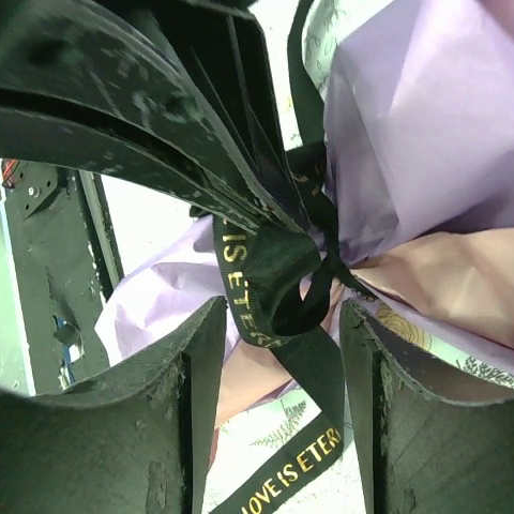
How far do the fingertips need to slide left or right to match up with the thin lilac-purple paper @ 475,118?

right by 0.043 meters

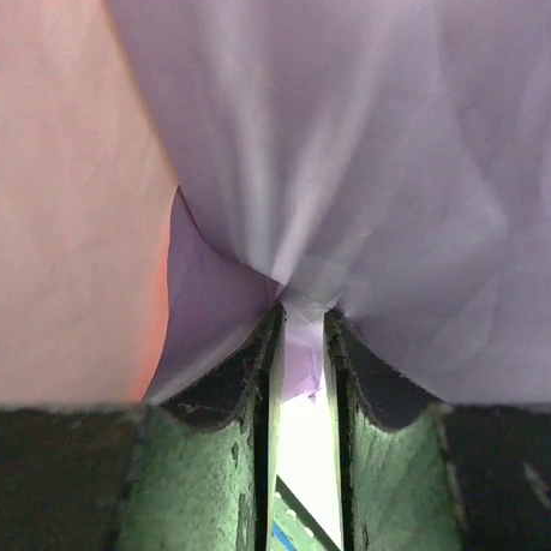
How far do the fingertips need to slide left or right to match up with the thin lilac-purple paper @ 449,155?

right by 0.031 meters

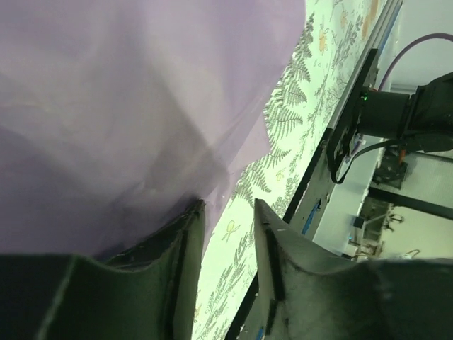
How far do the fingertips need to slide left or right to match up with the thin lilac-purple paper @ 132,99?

left by 0.034 meters

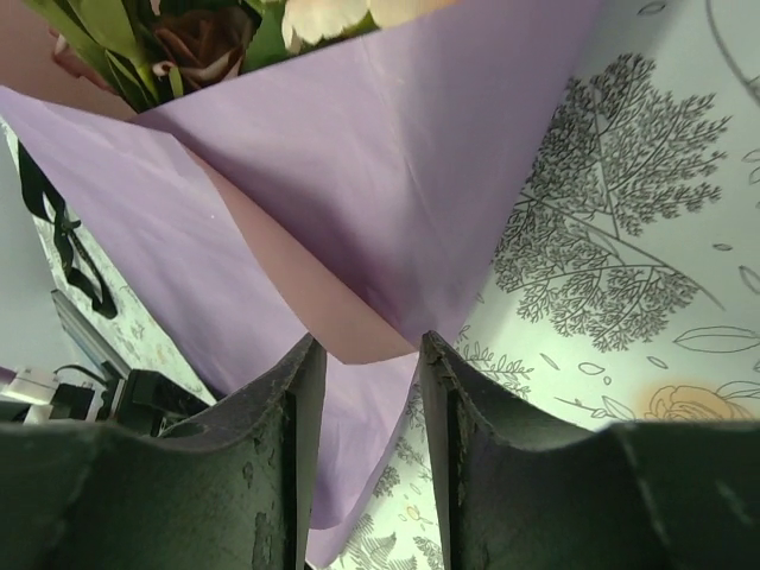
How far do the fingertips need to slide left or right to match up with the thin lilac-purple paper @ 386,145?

right by 0.005 meters

